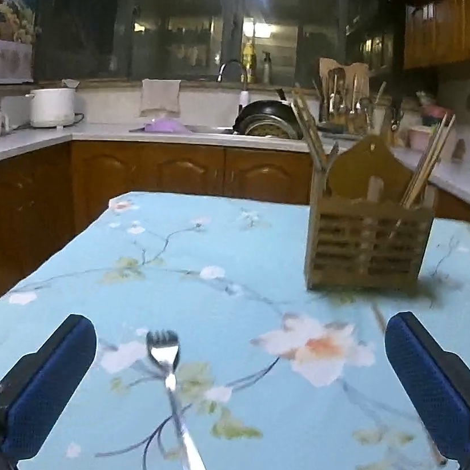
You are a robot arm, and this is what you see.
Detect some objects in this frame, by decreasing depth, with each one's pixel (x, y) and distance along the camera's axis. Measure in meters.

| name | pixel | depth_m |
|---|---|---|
| yellow bottle | [249, 56] | 1.788 |
| white electric pot | [49, 107] | 1.577 |
| wooden utensil holder | [352, 244] | 0.388 |

